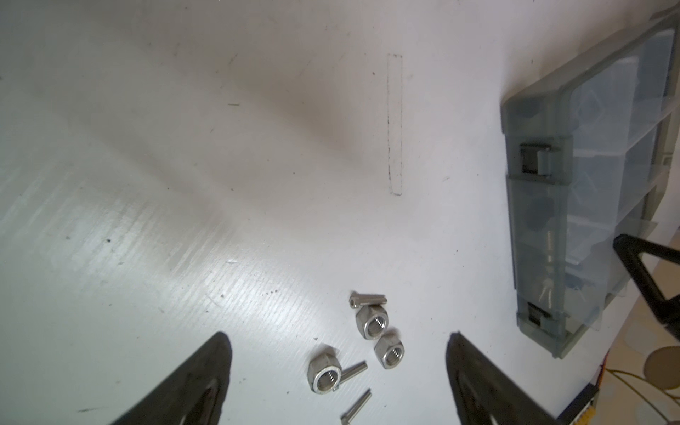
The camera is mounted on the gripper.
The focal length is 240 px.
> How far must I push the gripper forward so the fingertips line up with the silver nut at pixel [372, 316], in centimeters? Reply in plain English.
The fingertips would come level with the silver nut at pixel [372, 316] after a forward move of 7.0 centimeters.
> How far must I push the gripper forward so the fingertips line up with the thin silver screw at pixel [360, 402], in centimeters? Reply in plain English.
The fingertips would come level with the thin silver screw at pixel [360, 402] after a forward move of 5.9 centimeters.
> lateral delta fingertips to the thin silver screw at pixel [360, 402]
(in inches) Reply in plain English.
The left-right offset of the thin silver screw at pixel [360, 402] with respect to the end effector is 0.8 inches right.
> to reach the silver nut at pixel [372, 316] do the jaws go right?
Yes
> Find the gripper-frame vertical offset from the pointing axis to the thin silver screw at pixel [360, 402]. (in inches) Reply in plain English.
The up/down move of the end effector in its own frame that lines it up with the thin silver screw at pixel [360, 402] is 6.1 inches down.
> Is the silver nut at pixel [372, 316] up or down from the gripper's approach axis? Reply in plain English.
To aim directly at the silver nut at pixel [372, 316], the end effector must shift, in its own frame, down.
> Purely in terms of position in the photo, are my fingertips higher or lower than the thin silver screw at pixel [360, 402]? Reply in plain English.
The fingertips are higher in the photo.
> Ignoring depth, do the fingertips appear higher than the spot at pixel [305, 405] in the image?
Yes.
